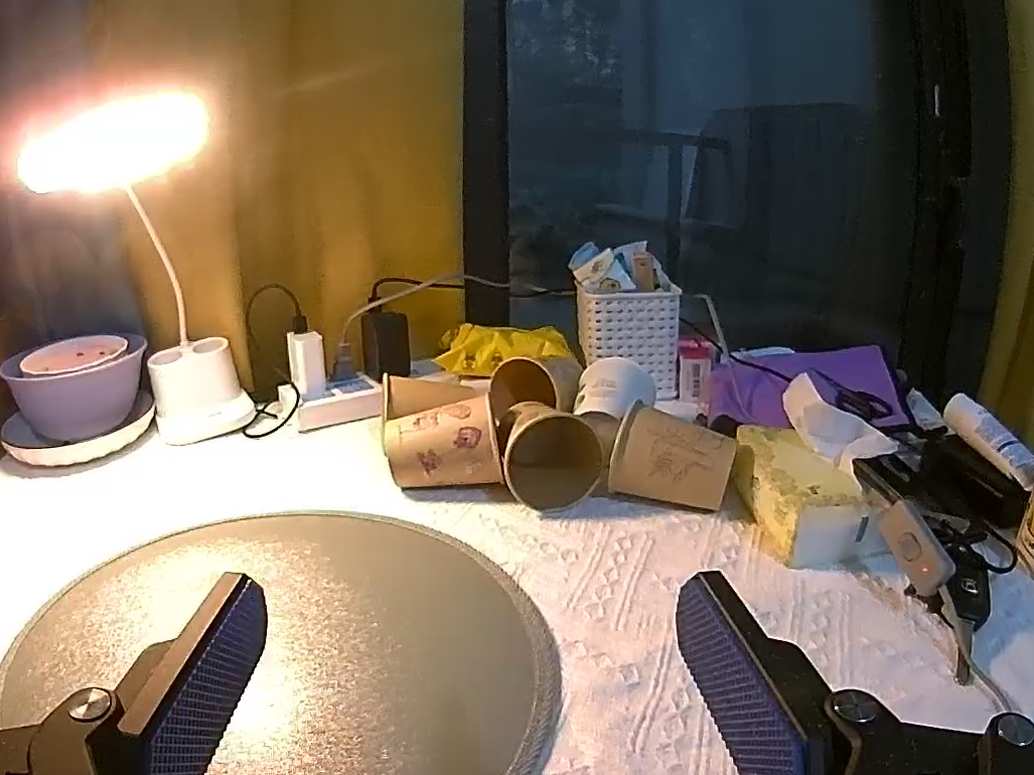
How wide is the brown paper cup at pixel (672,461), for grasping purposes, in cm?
Around 5.7 centimetres, I'd say.
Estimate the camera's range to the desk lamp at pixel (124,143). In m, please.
It's about 0.402 metres away.
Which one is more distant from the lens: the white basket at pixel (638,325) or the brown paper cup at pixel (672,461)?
The farther one is the white basket.
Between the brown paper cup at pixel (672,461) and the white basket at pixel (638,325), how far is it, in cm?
Roughly 22.5 centimetres in a straight line.
